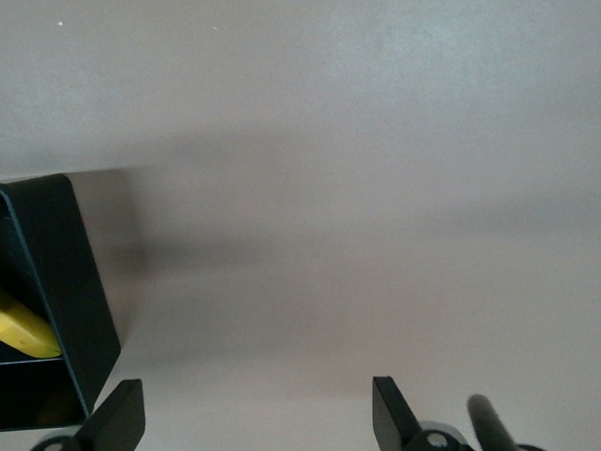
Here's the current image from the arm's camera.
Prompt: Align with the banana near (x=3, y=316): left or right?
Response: left

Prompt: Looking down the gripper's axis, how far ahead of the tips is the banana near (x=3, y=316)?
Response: 245 mm

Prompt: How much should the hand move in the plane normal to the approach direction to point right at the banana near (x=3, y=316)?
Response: left: 285 mm, then down: 48 mm

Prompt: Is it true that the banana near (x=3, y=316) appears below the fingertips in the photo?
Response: no

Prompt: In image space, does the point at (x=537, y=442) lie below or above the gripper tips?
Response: below

